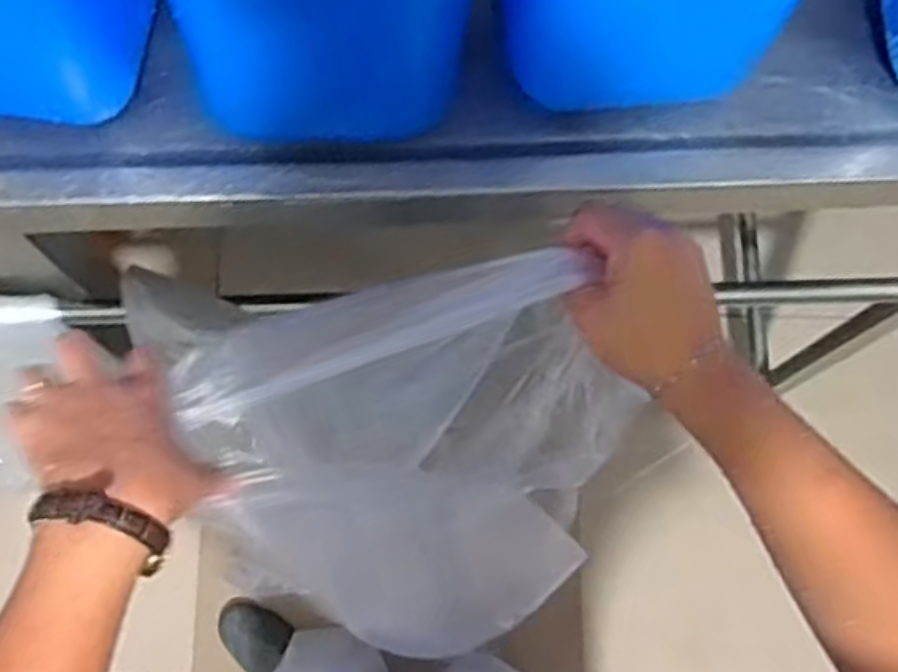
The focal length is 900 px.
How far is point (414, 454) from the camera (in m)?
0.474
